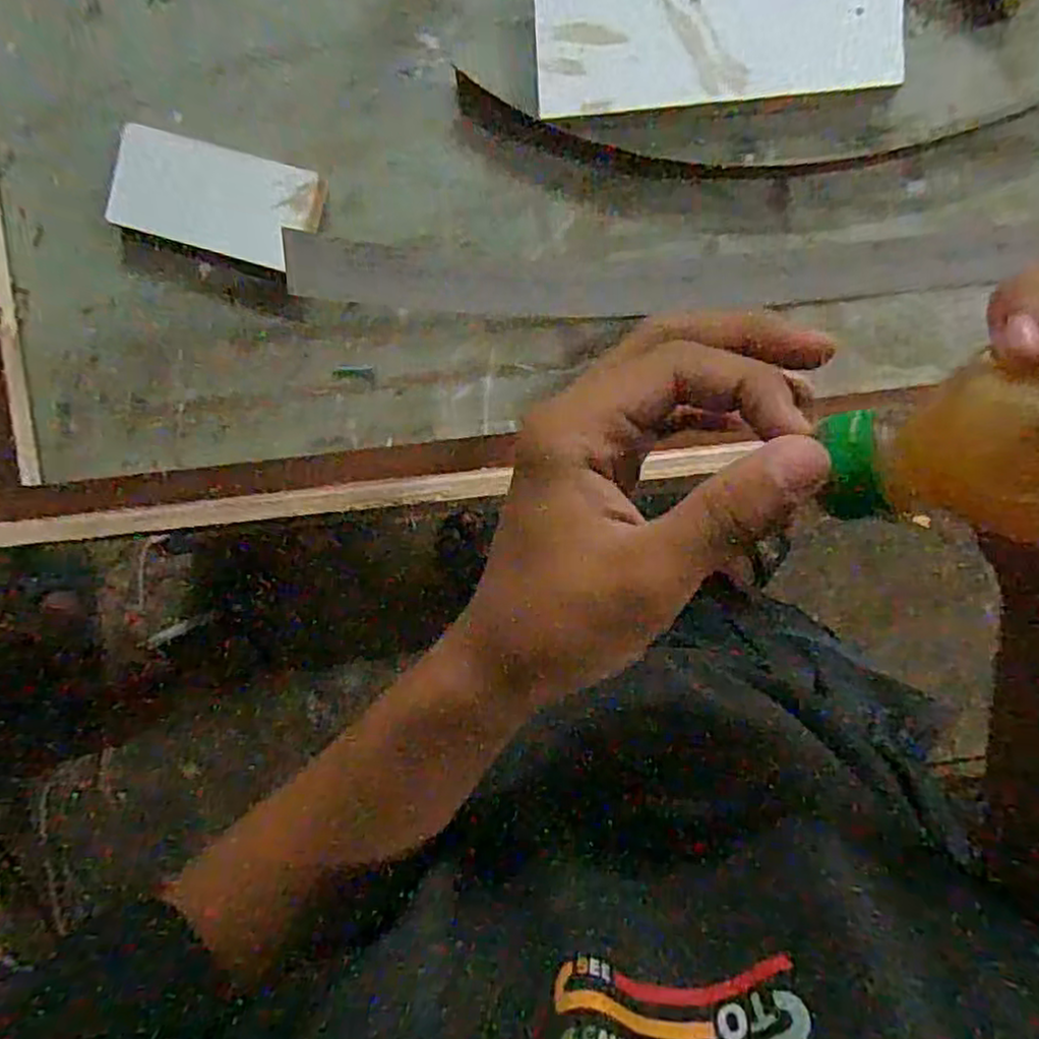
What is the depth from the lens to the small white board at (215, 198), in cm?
50.7
